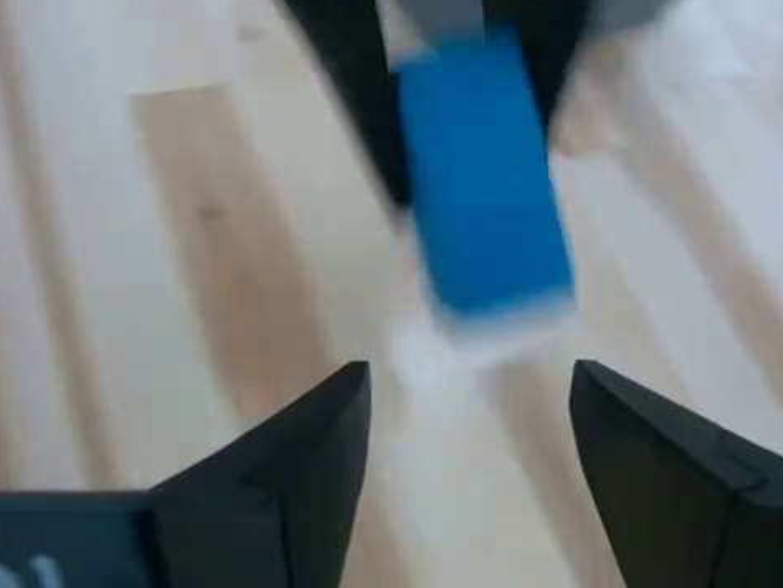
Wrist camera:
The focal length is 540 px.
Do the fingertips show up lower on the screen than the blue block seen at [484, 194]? Yes.
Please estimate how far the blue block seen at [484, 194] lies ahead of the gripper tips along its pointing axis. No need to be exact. 1 inch.
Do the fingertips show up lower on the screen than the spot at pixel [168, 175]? Yes.
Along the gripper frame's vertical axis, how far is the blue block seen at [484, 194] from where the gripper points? Move 0.034 m up.
